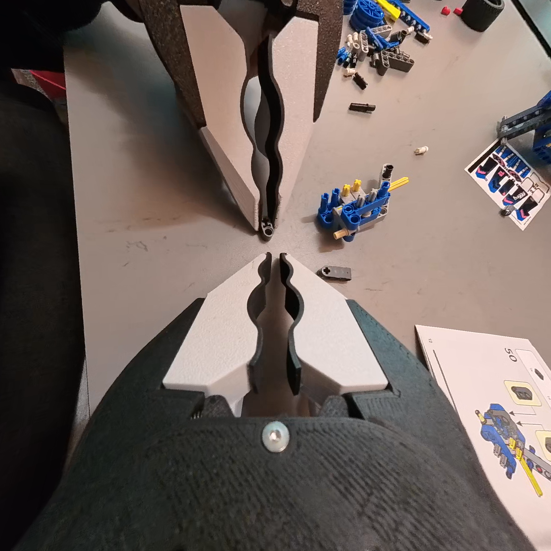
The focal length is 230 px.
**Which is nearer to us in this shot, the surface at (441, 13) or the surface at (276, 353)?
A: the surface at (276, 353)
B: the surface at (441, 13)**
A: the surface at (276, 353)

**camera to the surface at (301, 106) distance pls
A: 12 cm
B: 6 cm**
A: 12 cm

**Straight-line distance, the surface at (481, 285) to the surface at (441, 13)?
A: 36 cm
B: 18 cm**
A: 36 cm

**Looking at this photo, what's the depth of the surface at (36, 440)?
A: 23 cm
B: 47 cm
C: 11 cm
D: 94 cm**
C: 11 cm

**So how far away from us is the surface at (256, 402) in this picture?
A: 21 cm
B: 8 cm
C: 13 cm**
C: 13 cm

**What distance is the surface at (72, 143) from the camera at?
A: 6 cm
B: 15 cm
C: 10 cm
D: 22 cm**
B: 15 cm

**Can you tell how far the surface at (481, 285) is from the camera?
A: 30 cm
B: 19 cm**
B: 19 cm

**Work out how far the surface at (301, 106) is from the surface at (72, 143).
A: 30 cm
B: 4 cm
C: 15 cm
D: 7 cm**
C: 15 cm

